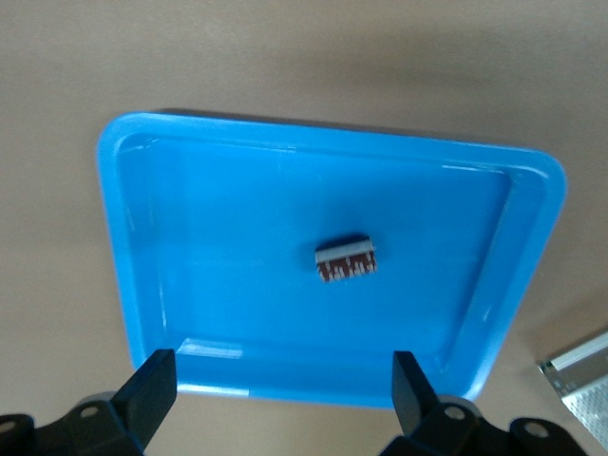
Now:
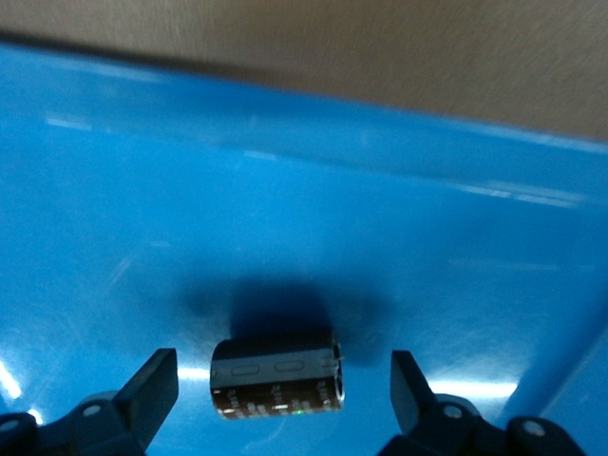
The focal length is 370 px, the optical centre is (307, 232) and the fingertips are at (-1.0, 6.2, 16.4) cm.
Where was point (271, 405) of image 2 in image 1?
[345, 267]
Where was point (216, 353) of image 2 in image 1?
[315, 250]
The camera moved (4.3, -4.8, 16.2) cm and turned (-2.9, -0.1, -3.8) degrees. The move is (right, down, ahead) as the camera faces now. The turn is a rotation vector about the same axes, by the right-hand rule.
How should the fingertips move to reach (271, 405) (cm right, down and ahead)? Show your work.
In image 1: (345, 267)
Lens distortion: small
With the camera's turn undone = (345, 267) rotated by (2.9, 0.1, 3.8) degrees = (344, 251)
Parallax in y = 251 - 405 = -154 px
Pixels from centre = 251 - 232 = 19 px
Depth = (focal length · move down - pixels from centre · move ahead) / parallax = (370 · (-4.8) - 19 · 16.2) / (-154) = (-1776 - 307.8) / (-154) = -2083.8 / (-154) = 13.5 cm
Right of the camera = (x - centre x) · depth / focal length = (271 - 307) · 13.5 / 370 = -1.3 cm
Down from the camera = (y - centre y) · depth / focal length = (405 - 232) · 13.5 / 370 = 6.3 cm
From the fingertips = (right, down, depth) - fingertips = (-1.3, 6.3, 13.5) - (-1.0, 6.2, 16.4) = (-0.3, 0.1, -2.9) cm
Would the fingertips close on that exact spot? maybe
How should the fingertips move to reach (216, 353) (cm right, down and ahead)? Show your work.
In image 1: (315, 250)
Lens distortion: small
With the camera's turn undone = (315, 250) rotated by (2.9, 0.1, 3.8) degrees = (315, 232)
Parallax in y = 232 - 353 = -121 px
Pixels from centre = 232 - 232 = 0 px
Depth = (focal length · move down - pixels from centre · move ahead) / parallax = (370 · (-4.8) - 0 · 16.2) / (-121) = (-1776 - 0) / (-121) = -1776 / (-121) = 14.7 cm
Right of the camera = (x - centre x) · depth / focal length = (216 - 307) · 14.7 / 370 = -3.6 cm
Down from the camera = (y - centre y) · depth / focal length = (353 - 232) · 14.7 / 370 = 4.8 cm
From the fingertips = (right, down, depth) - fingertips = (-3.6, 4.8, 14.7) - (-1.0, 6.2, 16.4) = (-2.6, -1.4, -1.7) cm
Would the fingertips close on that exact spot? maybe
